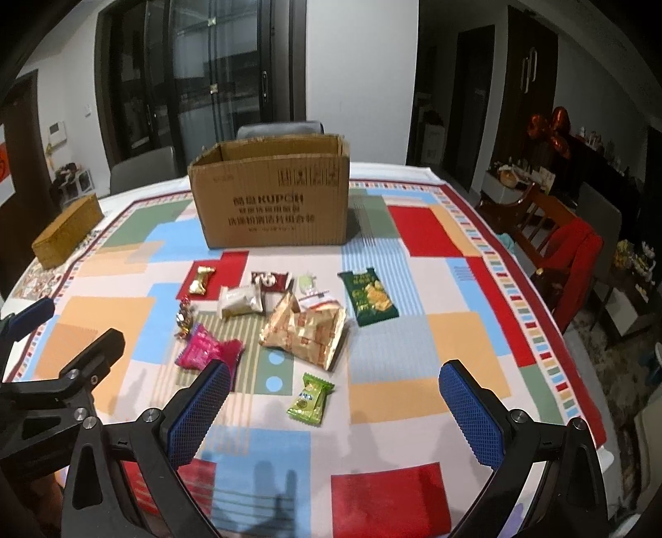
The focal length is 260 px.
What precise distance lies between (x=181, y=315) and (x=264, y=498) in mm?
225

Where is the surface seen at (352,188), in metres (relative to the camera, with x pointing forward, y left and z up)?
(0.585, -0.043, 0.232)

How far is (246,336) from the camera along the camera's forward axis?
0.28 m

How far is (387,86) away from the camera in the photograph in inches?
41.30

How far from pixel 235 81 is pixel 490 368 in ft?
5.68

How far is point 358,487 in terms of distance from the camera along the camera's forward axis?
6.44 inches

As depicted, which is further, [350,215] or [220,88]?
[220,88]

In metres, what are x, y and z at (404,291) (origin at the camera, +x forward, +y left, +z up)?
(0.334, -0.093, -0.009)

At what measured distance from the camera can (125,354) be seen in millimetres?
240

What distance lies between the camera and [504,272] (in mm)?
367

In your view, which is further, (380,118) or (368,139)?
(368,139)

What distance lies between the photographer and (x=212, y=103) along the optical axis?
3.793ft

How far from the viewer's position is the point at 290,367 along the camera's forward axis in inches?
9.91

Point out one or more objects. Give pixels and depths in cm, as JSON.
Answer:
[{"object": "small lime-green sweet", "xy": [309, 397], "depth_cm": 21.5}]

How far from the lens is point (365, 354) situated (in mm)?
264

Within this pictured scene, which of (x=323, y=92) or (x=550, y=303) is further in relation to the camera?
(x=323, y=92)

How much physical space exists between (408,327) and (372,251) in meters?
0.15

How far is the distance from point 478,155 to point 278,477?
3.00 meters
